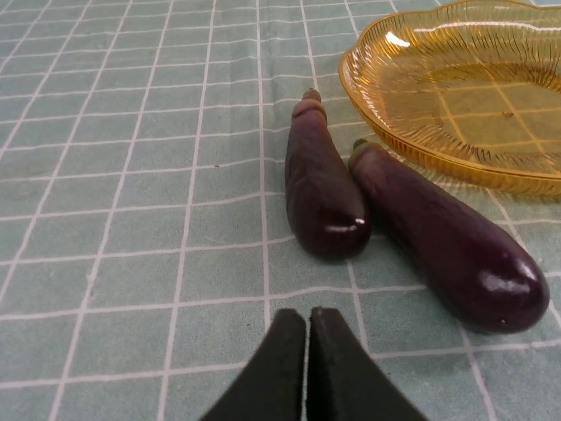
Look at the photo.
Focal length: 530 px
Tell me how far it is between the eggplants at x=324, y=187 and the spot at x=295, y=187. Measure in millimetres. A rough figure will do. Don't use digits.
Eighteen millimetres
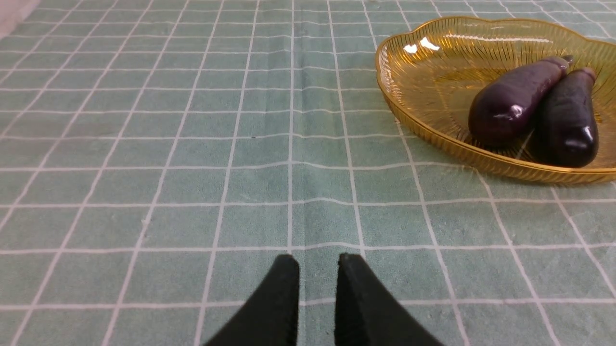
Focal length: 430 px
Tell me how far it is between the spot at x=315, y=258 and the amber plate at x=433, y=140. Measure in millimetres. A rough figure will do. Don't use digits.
One hundred thirty-seven millimetres
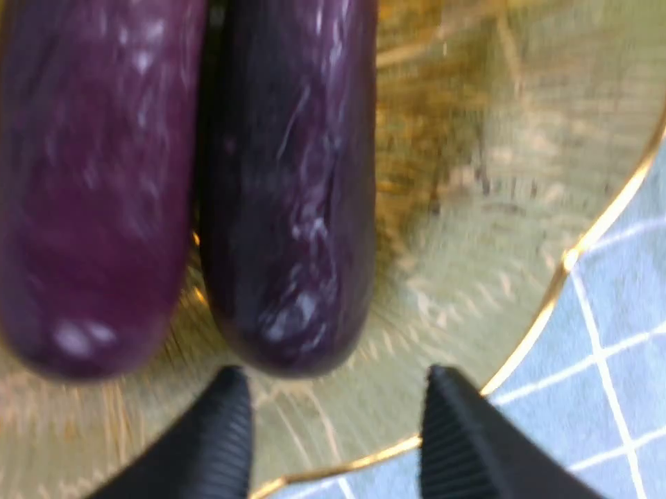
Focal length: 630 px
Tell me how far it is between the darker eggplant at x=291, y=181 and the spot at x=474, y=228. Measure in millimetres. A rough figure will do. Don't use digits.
Seventy-six millimetres
